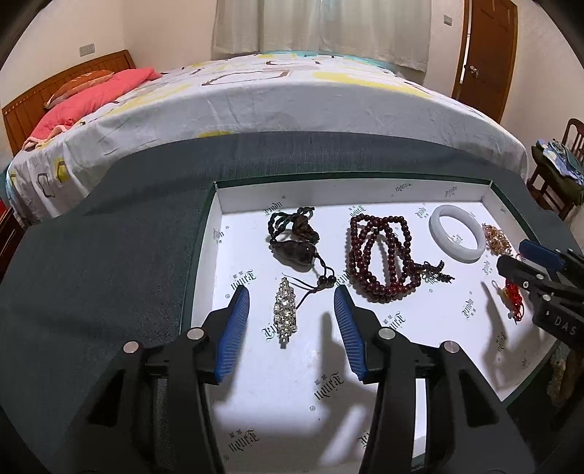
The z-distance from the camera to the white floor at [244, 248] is 17.1 cm.
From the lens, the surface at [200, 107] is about 34.8 cm away.
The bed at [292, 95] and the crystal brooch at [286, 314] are 35.8 cm apart.
